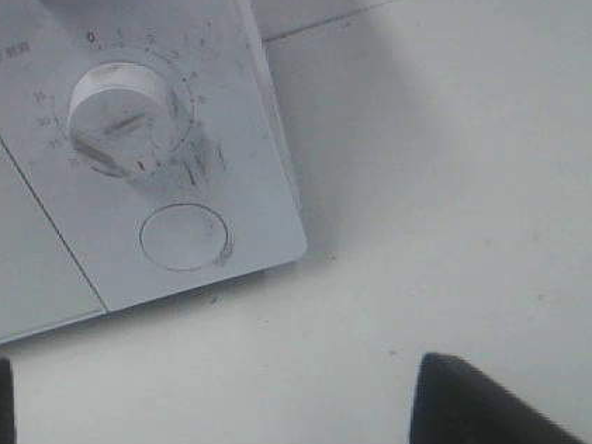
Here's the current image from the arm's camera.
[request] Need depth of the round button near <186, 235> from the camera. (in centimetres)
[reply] 28.4
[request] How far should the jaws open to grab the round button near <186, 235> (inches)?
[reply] 1.4
